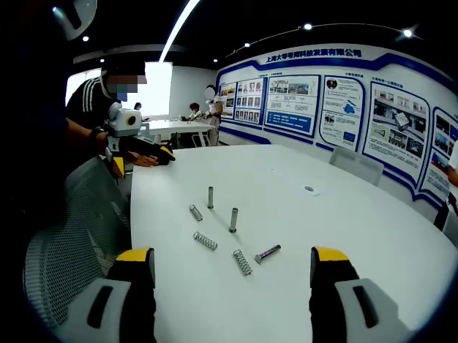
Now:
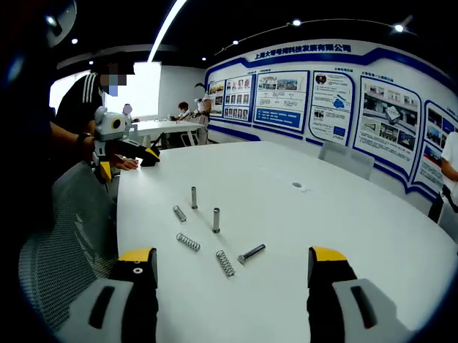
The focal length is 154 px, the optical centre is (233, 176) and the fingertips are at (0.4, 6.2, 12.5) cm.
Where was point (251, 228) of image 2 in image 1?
[266, 229]
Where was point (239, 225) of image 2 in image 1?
[255, 225]
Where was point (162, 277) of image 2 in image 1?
[175, 275]
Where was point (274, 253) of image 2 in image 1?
[289, 253]
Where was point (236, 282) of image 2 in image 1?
[253, 281]
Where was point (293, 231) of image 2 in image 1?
[306, 232]
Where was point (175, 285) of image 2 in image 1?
[187, 284]
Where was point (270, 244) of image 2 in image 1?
[285, 243]
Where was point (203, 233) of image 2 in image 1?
[219, 233]
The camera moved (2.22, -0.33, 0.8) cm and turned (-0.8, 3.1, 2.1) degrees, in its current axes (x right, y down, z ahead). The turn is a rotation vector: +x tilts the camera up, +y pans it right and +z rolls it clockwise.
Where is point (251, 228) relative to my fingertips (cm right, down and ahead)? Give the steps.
In image 1: (266, 229)
Lens distortion: small
Corrected for the turn = (266, 229) rotated by (0.8, -3.1, -2.1) degrees = (259, 225)
Parallax in x = 259 - 251 = 8 px, too small to triangulate
Depth by eye: about 33.4 cm
Right of the camera: about 4.1 cm
Down from the camera: about 11.8 cm
From the fingertips = (right, down, depth) - fingertips = (4.1, 11.8, 33.4) - (0.4, 6.2, 12.5) = (3.7, 5.6, 20.9) cm
Is that point where the fingertips would close? no
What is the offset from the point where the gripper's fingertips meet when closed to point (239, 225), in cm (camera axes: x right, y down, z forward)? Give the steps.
In image 1: (255, 225)
Lens distortion: small
Corrected for the turn = (255, 225) rotated by (0.8, -3.1, -2.1) degrees = (248, 222)
Parallax in x = 248 - 239 = 9 px, too small to triangulate
Depth by eye: about 34.0 cm
Right of the camera: about 1.5 cm
Down from the camera: about 11.2 cm
From the fingertips = (right, down, depth) - fingertips = (1.5, 11.2, 34.0) - (0.4, 6.2, 12.5) = (1.1, 5.0, 21.5) cm
Is that point where the fingertips would close? no
